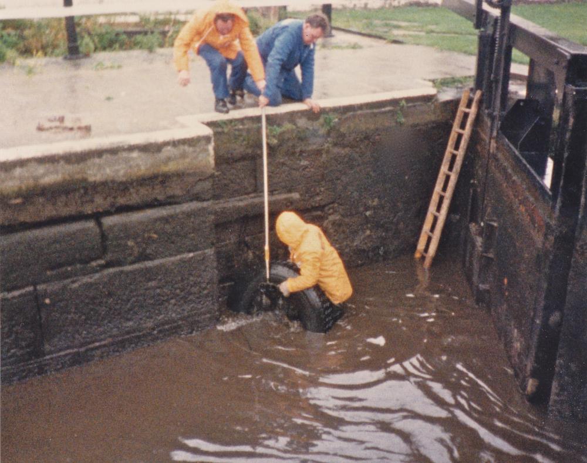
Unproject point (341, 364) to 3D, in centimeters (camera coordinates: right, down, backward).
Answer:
(41, 113, -566)

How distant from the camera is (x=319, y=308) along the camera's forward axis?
606 cm

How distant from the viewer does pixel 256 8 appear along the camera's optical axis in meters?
12.9

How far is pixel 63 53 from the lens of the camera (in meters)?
9.25

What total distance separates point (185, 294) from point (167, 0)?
4.91m

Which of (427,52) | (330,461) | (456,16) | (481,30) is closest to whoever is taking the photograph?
(330,461)

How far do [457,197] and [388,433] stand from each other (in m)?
3.46

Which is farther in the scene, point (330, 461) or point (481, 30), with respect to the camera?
point (481, 30)

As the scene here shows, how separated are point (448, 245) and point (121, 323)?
3832 millimetres

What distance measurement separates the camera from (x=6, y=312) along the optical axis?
509 cm

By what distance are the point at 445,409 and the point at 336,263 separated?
1726 millimetres

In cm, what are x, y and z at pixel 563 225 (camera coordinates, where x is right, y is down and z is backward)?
(181, -4, -446)

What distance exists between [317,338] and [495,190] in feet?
7.03

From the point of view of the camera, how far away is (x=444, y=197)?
7195 mm

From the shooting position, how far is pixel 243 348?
19.2 feet

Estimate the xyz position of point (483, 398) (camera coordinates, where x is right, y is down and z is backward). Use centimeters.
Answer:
(147, 129, -514)

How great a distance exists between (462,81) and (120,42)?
512cm

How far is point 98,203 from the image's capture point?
5285 mm

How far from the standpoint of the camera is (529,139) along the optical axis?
19.2 ft

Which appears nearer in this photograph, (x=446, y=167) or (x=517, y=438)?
(x=517, y=438)

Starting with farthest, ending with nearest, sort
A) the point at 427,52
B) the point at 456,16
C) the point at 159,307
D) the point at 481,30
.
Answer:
1. the point at 456,16
2. the point at 427,52
3. the point at 481,30
4. the point at 159,307

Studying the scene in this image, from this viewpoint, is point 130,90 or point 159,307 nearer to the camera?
point 159,307

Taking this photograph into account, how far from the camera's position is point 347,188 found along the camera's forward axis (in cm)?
700
